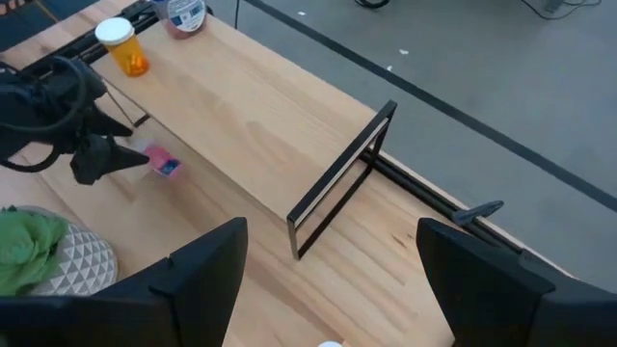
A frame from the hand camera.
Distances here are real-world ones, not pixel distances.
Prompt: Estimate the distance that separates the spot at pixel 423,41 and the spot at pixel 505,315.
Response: 2.16 m

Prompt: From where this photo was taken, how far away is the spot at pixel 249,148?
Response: 0.40 m

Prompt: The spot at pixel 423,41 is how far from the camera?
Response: 1.93 m

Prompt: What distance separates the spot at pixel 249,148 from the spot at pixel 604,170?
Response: 1.88 m

